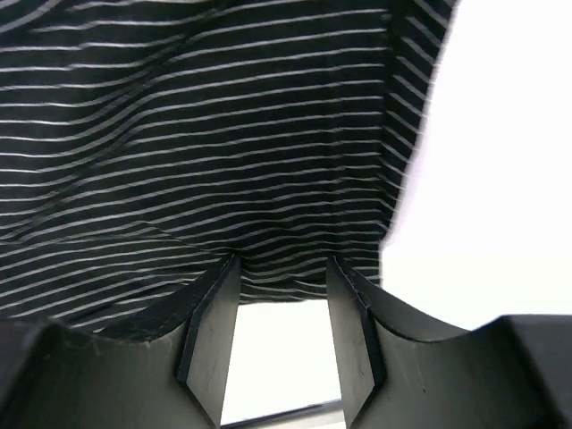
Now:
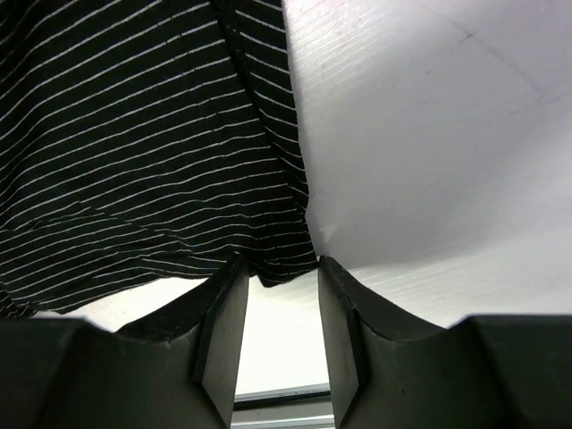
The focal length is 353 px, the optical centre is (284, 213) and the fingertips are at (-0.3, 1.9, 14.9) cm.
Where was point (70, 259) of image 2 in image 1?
[87, 282]
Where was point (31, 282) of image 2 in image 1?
[29, 310]
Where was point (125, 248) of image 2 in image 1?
[168, 272]
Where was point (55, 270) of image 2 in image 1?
[66, 294]
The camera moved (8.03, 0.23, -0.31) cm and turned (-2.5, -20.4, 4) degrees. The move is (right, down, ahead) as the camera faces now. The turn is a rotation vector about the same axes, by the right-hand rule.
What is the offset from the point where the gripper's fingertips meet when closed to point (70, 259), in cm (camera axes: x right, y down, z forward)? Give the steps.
In image 1: (87, 282)
Lens distortion: small
Corrected for the turn = (87, 282) rotated by (2.5, 20.4, -4) degrees = (234, 267)
Disparity in x = 234 - 70 = 164 px
Pixels from centre = 234 - 284 = -50 px
Depth = (focal length * move right - pixels from centre * move ahead) / disparity = (353 * 8.03 - (-50) * (-0.31)) / 164 = (2834.59 - 15.5) / 164 = 2819.09 / 164 = 17.2 cm
Right of the camera ~ -10.6 cm
Down from the camera ~ 2.3 cm
Offset = (right, down, depth) - fingertips = (-10.6, 2.3, 17.2) - (-0.3, 1.9, 14.9) = (-10.3, 0.4, 2.3) cm
Between the fingers? no
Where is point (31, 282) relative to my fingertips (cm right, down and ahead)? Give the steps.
In image 1: (29, 310)
Lens distortion: small
Corrected for the turn = (29, 310) rotated by (2.5, 20.4, -4) degrees = (193, 290)
Disparity in x = 193 - 31 = 162 px
Pixels from centre = 193 - 284 = -91 px
Depth = (focal length * move right - pixels from centre * move ahead) / disparity = (353 * 8.03 - (-91) * (-0.31)) / 162 = (2834.59 - 28.21) / 162 = 2806.38 / 162 = 17.3 cm
Right of the camera ~ -12.6 cm
Down from the camera ~ 3.5 cm
Offset = (right, down, depth) - fingertips = (-12.6, 3.5, 17.3) - (-0.3, 1.9, 14.9) = (-12.3, 1.6, 2.4) cm
Between the fingers? no
